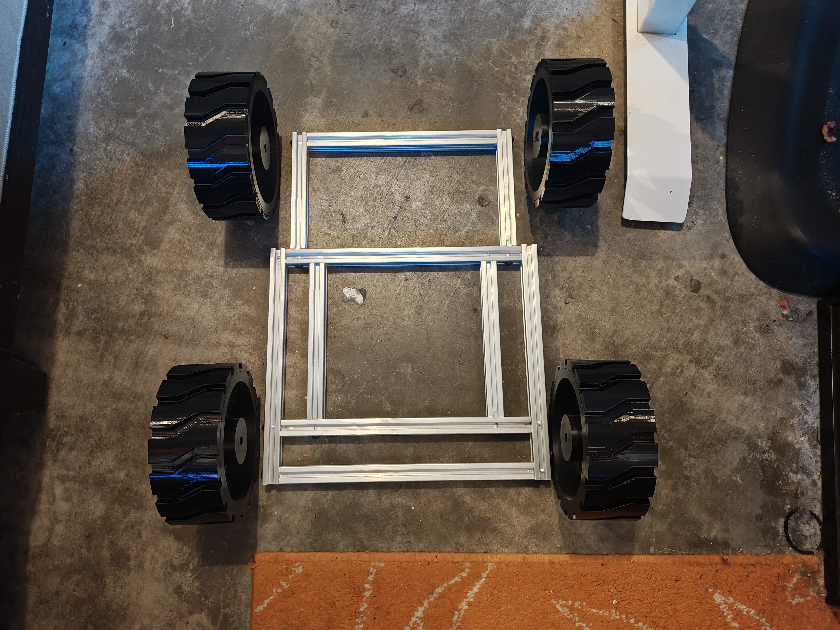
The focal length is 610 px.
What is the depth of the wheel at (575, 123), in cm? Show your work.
Edges: (569, 58), (569, 207)
Real span: about 18.6 cm
Apparent span = 207 - 58 = 149 px
Depth = focal length * real span / apparent span = 610 * 18.6 / 149 = 76.1 cm
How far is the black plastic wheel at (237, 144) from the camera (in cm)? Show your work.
Edges: (231, 72), (231, 219)
Real span: about 18.2 cm
Apparent span = 219 - 72 = 147 px
Depth = focal length * real span / apparent span = 610 * 18.2 / 147 = 75.5 cm
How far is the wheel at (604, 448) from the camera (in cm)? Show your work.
Edges: (603, 360), (603, 519)
Real span: about 17.9 cm
Apparent span = 519 - 360 = 159 px
Depth = focal length * real span / apparent span = 610 * 17.9 / 159 = 68.7 cm
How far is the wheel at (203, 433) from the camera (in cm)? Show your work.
Edges: (203, 363), (203, 523)
Real span: about 17.9 cm
Apparent span = 523 - 363 = 160 px
Depth = focal length * real span / apparent span = 610 * 17.9 / 160 = 68.2 cm
